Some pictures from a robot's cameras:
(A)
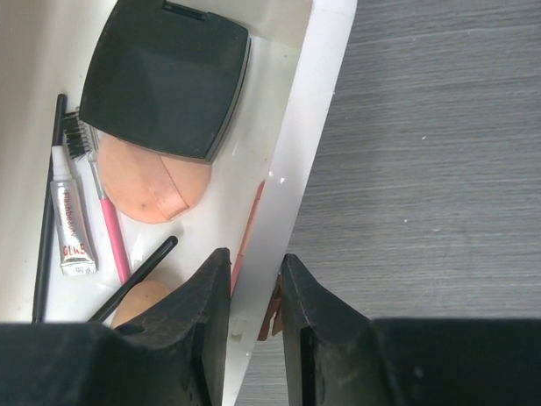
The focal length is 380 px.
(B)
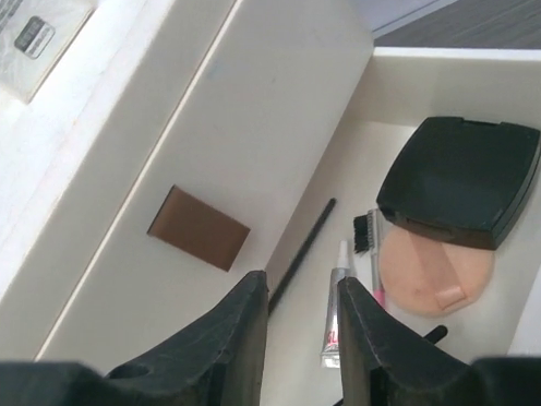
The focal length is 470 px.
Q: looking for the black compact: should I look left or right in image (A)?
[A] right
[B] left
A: B
